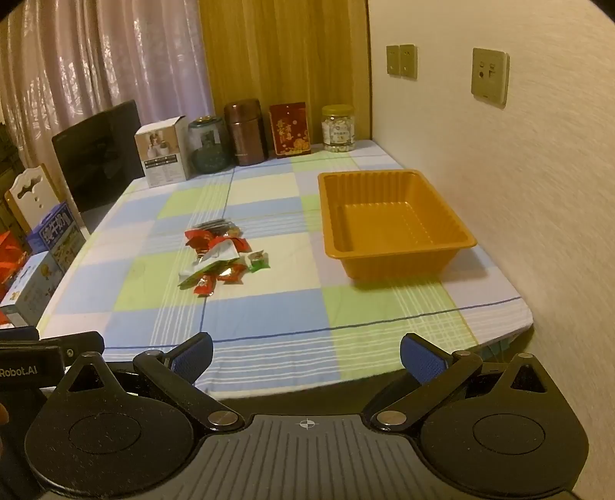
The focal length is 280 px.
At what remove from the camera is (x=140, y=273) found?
476 mm

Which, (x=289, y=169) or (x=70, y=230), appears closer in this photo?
(x=289, y=169)

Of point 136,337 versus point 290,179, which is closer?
point 136,337

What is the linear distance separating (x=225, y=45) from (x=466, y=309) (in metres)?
0.903

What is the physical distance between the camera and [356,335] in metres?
0.343

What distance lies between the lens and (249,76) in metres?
0.726

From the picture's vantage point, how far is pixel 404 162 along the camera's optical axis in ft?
2.337

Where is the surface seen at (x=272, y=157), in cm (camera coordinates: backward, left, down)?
(-84.2, 10.3, -33.6)

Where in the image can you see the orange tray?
(396,246)

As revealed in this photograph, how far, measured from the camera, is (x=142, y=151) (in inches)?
27.62

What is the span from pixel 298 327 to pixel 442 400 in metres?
0.304

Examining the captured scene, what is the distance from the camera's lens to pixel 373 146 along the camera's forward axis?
85.5 centimetres

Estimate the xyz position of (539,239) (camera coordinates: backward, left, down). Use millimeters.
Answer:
(-302, -323, -38)

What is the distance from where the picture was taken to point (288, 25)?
0.633 metres

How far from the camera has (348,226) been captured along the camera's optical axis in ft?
1.708

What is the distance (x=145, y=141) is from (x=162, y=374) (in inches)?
33.07

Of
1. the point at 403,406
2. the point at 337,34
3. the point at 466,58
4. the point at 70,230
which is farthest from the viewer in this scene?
the point at 70,230

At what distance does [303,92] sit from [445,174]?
20.86 inches
